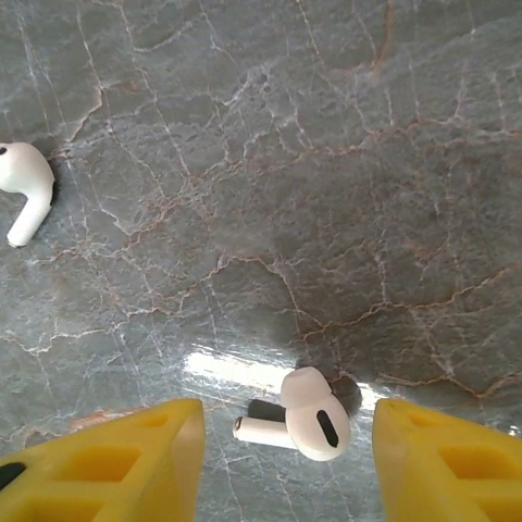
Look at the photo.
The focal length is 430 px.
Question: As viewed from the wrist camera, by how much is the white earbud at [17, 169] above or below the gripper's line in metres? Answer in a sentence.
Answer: You need 0.043 m up.

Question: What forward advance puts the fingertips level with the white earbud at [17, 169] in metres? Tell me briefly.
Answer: About 0.048 m along the axis.

